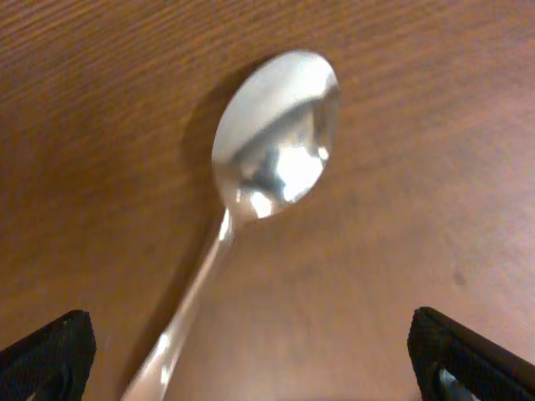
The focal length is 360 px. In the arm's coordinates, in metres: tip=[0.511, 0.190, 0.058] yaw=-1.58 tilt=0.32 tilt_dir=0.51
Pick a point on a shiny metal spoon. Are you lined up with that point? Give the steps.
Shiny metal spoon: at (279, 120)
Spot straight below the gripper: (275, 256)
Error right in the image ≈ 0.001 m
Error up in the image ≈ 0.057 m
Image right, in the arm's axes = (cos(yaw), sin(yaw)) = (cos(-1.58), sin(-1.58)) = (-0.009, -1.000)
Image up, in the arm's axes = (-sin(yaw), cos(yaw)) = (1.000, -0.009)
Move = error right × image right + error up × image up = 0.001 × (-0.009, -1.000) + 0.057 × (1.000, -0.009) = (0.057, -0.002) m
Goal = tip + move = (0.511, 0.190) + (0.057, -0.002) = (0.568, 0.188) m
Length of the move = √(0.057² + (-0.002)²) = 0.057 m
Lined up (within 0.02 m)? 0.057 ≥ 0.02, so no
